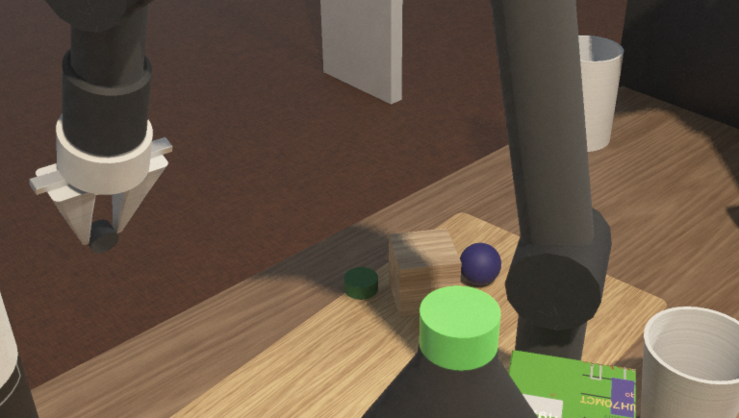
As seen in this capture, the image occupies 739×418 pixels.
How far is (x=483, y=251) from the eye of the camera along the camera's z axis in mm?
820

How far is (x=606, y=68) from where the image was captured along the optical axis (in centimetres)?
99.6

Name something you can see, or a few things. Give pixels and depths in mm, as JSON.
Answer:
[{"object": "cup", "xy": [700, 356], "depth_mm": 672}, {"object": "ball", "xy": [480, 263], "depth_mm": 816}, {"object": "cap", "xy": [102, 236], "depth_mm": 650}, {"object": "block", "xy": [420, 267], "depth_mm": 775}]

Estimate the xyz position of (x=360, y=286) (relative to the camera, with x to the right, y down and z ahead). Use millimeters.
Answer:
(-8, 72, 819)

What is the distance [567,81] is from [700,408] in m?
0.280

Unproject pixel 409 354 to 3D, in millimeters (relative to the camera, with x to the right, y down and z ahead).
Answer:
(34, 125, 763)

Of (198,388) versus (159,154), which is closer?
(159,154)

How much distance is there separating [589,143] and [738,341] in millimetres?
436

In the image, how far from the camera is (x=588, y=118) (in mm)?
1028

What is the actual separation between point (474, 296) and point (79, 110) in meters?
0.308

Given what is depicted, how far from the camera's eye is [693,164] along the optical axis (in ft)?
3.361

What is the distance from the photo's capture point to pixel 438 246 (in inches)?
31.53

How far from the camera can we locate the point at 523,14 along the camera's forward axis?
1.460 feet

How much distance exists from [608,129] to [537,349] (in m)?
0.554

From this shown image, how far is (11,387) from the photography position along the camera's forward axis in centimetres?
52.9

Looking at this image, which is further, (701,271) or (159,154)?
(701,271)

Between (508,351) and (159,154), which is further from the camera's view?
(508,351)

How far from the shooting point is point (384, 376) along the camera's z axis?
0.741 m
